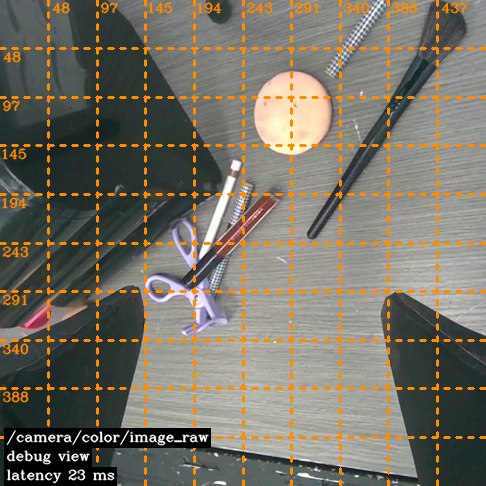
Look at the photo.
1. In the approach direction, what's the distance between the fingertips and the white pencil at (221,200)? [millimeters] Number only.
178
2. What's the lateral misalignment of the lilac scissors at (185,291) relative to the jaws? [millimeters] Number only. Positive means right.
-69
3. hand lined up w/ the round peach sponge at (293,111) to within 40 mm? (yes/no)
no
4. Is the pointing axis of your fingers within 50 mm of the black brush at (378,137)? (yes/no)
no
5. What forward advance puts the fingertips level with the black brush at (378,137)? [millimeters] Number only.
166
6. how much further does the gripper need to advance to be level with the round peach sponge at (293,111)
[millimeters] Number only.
194
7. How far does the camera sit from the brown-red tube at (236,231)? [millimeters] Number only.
346
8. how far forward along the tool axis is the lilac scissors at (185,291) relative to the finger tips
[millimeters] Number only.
133
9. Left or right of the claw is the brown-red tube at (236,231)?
left
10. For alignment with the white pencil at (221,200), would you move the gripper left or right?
left
